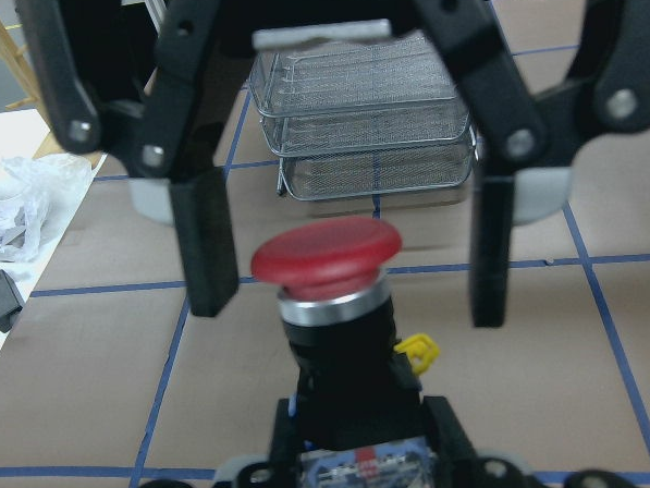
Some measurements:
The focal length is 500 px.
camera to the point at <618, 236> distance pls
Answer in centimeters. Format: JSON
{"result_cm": 59.6}
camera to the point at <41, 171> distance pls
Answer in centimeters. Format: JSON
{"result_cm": 85.8}
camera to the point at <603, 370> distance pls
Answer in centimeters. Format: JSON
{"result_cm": 49.3}
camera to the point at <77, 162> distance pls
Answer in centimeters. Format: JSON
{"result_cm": 88.4}
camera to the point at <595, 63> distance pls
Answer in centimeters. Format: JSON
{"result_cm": 10.1}
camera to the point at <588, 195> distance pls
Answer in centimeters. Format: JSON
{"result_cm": 64.7}
